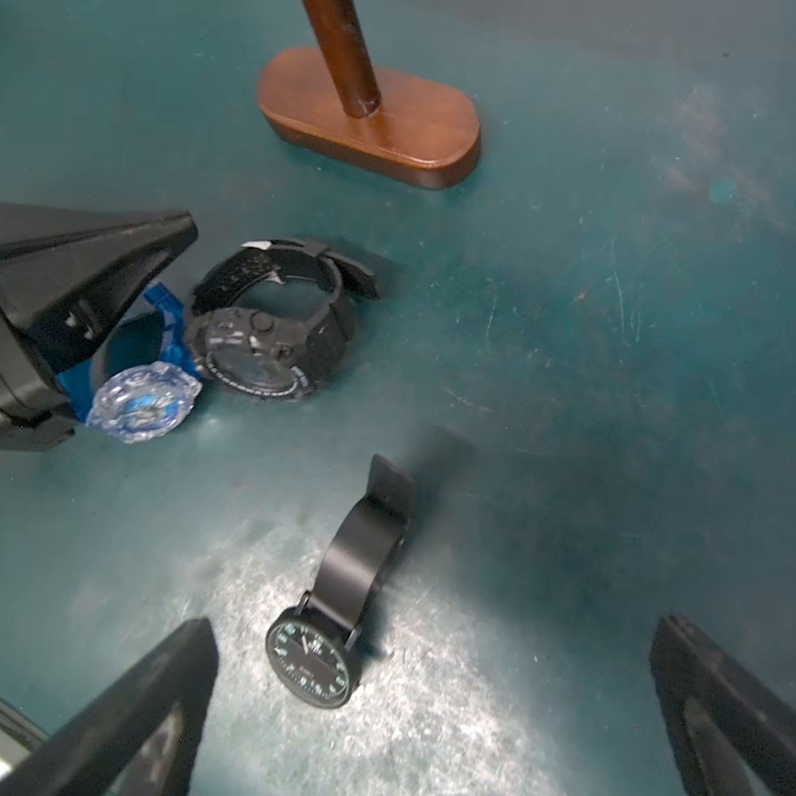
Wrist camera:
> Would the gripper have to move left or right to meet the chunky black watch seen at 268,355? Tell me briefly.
Should be left.
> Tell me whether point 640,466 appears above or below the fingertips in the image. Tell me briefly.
Point 640,466 appears above the fingertips in the image.
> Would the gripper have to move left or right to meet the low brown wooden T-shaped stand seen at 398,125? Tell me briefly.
Should be left.
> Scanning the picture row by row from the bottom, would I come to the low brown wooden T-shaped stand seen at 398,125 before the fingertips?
No.
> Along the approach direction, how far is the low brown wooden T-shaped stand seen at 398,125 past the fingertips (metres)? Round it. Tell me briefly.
Roughly 0.20 m ahead of the tips.
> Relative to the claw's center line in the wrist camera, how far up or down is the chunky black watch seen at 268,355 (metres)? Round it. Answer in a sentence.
Jog 0.02 m up.
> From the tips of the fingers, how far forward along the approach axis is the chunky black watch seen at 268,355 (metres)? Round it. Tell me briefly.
About 0.10 m.
